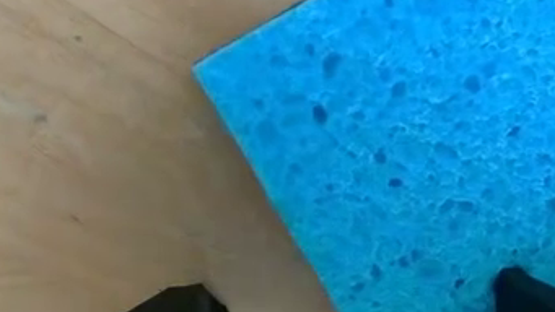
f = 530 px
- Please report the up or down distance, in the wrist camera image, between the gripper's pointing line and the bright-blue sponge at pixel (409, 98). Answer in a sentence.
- Shift 4.1 cm up to line up.
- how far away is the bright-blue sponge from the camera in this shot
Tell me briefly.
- Around 8.9 cm.
